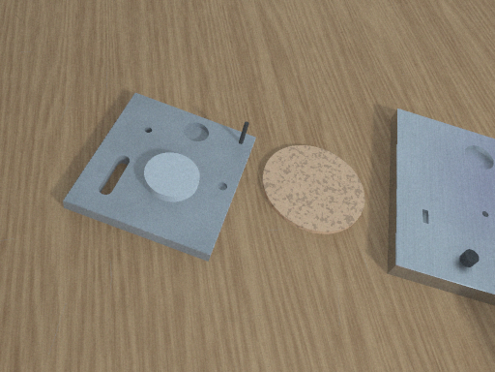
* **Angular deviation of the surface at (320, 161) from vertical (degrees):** 90°
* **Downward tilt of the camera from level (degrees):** 51°
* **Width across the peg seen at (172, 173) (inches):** 2 inches
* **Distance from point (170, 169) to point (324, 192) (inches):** 6 inches
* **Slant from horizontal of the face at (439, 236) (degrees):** 0°
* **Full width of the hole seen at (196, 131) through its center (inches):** 1 inch
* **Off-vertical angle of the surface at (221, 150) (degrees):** 90°
